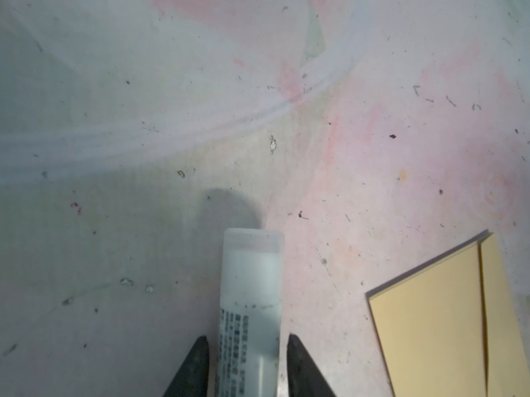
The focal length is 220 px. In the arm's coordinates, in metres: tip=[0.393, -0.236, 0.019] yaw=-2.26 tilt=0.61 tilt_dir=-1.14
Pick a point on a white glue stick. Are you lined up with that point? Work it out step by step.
White glue stick: at (255, 282)
Where the gripper would land if lowered vertically: (243, 346)
Error right in the picture ≈ 0.001 m
Error up in the picture ≈ 0.028 m
Picture right, in the arm's axes = (cos(yaw), sin(yaw)) = (cos(-2.26), sin(-2.26)) = (-0.636, -0.772)
Picture up, in the arm's axes = (-sin(yaw), cos(yaw)) = (0.772, -0.636)
Move = error right × picture right + error up × picture up = 0.001 × (-0.636, -0.772) + 0.028 × (0.772, -0.636) = (0.021, -0.019) m
Target = tip + move = (0.393, -0.236) + (0.021, -0.019) = (0.414, -0.255) m
Length of the move = √(0.021² + (-0.019)²) = 0.028 m
Lined up (within 0.02 m)? 0.028 ≥ 0.02, so no
